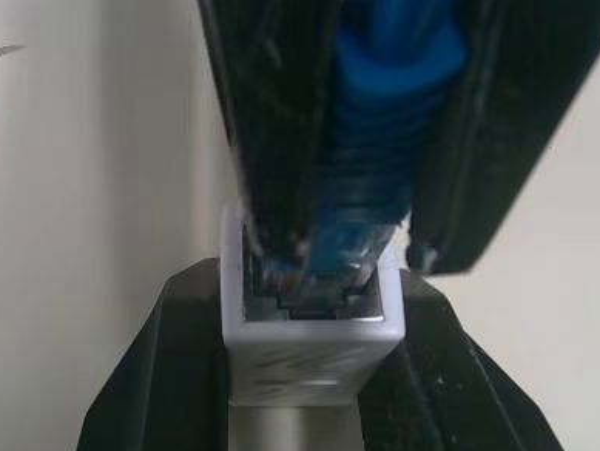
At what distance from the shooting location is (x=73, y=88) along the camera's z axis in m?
0.125

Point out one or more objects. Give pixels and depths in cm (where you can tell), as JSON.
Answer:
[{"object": "blue cable", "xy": [406, 84]}, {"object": "white coupler", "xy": [310, 339], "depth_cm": 6.9}]

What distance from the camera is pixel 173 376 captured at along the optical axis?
6.4 cm

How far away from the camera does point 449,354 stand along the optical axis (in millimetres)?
70

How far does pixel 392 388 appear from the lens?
0.237 feet

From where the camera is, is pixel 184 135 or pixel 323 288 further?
pixel 184 135

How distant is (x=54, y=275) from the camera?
10.7 centimetres

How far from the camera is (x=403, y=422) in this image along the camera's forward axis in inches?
2.71

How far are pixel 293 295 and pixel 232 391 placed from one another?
23 mm

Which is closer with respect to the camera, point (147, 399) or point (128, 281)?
point (147, 399)

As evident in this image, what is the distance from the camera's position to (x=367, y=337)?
70 mm

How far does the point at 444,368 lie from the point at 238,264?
0.085 feet

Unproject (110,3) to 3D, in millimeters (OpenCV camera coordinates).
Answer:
(-44, -51, 136)

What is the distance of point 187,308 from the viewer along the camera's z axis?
74 millimetres

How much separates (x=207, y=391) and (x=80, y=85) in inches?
3.41

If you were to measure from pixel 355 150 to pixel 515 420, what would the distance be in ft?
0.109

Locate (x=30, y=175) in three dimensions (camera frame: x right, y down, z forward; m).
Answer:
(-0.053, -0.010, 0.115)
